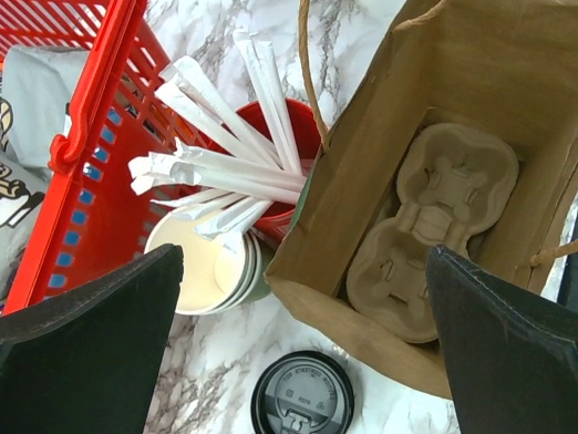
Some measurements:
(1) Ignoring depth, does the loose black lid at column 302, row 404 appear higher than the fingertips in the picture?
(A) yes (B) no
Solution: (B)
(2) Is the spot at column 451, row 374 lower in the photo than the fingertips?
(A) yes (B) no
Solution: (A)
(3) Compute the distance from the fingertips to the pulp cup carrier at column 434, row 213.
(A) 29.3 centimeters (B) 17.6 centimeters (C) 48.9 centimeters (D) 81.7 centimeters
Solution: (A)
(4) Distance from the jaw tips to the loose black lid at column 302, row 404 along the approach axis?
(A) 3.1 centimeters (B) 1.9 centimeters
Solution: (A)
